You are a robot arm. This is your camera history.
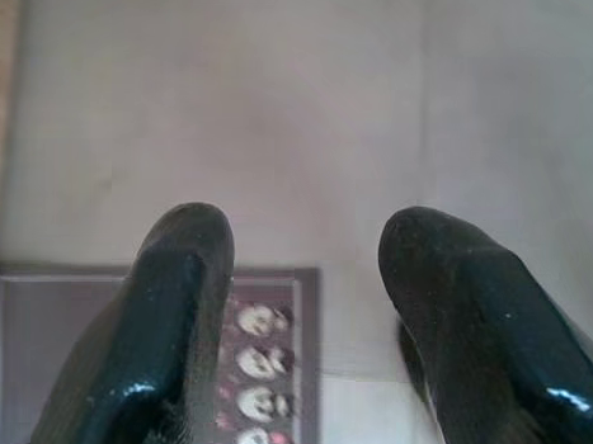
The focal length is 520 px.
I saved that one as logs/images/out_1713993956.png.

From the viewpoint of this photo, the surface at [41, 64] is 73.0 centimetres away.
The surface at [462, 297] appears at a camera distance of 6.9 centimetres.
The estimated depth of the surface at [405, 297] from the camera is 9.5 centimetres.
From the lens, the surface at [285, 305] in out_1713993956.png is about 61.9 centimetres away.
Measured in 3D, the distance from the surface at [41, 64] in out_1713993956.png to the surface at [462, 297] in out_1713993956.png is 80.9 centimetres.
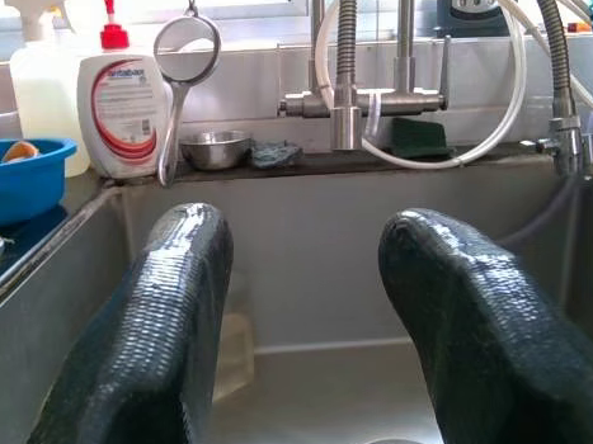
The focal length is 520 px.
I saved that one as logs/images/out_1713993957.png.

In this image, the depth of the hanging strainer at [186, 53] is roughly 55.2 centimetres.
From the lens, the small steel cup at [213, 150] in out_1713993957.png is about 54.6 centimetres away.
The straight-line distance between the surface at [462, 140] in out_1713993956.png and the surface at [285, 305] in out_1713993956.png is 29.0 centimetres.
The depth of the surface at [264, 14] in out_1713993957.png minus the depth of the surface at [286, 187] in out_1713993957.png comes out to 8.4 centimetres.
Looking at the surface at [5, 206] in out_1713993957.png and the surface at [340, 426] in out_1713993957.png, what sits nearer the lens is the surface at [5, 206] in out_1713993957.png.
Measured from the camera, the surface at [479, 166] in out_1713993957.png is 56.8 centimetres away.
